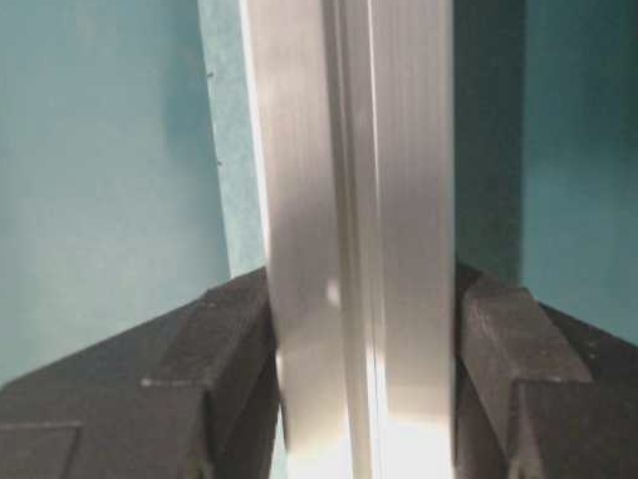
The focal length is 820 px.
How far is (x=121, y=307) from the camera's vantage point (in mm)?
198

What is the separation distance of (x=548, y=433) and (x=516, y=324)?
3.2cm

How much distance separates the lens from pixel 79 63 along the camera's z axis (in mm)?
177

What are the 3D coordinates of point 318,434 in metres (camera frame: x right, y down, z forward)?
(0.000, 0.031, 0.131)

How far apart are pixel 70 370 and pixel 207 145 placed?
0.096 m

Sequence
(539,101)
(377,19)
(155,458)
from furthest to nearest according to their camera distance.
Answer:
(539,101), (377,19), (155,458)

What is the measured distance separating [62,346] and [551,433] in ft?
0.495

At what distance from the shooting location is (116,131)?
0.598 ft

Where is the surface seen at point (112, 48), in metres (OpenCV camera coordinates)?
(-0.044, -0.040, 0.175)

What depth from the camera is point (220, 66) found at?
176 millimetres

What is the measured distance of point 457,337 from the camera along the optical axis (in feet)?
0.416

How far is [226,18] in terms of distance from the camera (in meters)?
0.172

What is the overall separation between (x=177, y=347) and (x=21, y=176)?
102 mm

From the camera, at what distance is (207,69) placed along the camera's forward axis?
0.579 ft

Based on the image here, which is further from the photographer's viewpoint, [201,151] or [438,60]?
[201,151]

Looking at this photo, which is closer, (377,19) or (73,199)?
(377,19)

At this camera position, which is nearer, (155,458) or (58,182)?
(155,458)

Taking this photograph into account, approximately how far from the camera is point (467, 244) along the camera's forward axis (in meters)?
0.189

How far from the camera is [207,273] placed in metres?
0.194

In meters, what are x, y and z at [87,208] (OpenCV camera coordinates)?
(-0.053, -0.007, 0.189)

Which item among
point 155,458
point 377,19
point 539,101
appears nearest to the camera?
point 155,458

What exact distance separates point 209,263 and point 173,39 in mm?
52

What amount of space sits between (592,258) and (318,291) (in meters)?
0.092
